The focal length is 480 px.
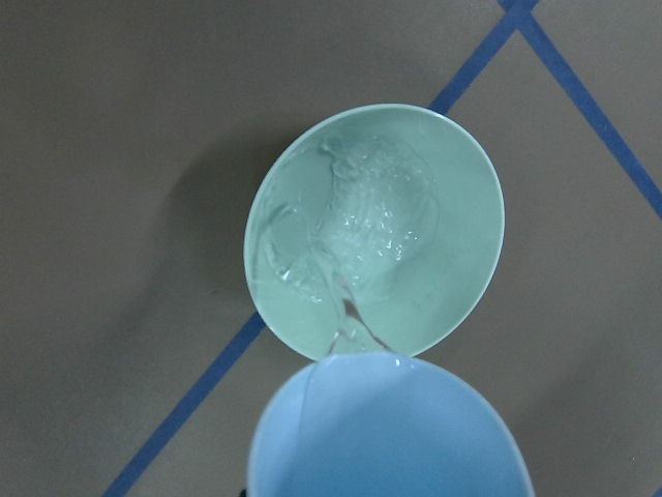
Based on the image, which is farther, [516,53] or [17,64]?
[516,53]

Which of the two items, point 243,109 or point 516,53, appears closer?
point 243,109

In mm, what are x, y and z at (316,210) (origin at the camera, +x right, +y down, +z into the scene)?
(-8, -18, 237)

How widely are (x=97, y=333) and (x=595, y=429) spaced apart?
0.343 metres

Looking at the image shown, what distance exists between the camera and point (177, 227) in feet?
0.738

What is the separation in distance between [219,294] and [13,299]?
0.091 meters

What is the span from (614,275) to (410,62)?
0.198 m

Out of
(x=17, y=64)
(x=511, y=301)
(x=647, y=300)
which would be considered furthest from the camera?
(x=647, y=300)

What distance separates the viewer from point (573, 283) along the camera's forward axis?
0.991ft

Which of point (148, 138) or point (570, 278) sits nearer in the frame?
point (148, 138)

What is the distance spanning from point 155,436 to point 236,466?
5.1 cm

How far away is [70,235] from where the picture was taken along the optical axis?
8.41 inches

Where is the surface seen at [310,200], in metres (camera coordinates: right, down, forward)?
(-0.010, -0.023, 0.234)

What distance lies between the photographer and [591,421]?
0.347 m

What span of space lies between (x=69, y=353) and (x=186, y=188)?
0.098m

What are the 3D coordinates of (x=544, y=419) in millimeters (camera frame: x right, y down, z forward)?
(149, 121, 333)

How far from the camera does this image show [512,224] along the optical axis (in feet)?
0.905

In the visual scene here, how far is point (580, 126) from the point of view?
268 mm

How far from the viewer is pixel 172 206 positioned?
0.221 metres

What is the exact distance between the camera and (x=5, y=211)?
0.204 meters

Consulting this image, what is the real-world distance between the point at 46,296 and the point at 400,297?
172 mm

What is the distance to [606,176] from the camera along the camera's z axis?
28.4cm

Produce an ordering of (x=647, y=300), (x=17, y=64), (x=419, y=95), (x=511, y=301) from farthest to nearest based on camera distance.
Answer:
(x=647, y=300) → (x=511, y=301) → (x=419, y=95) → (x=17, y=64)
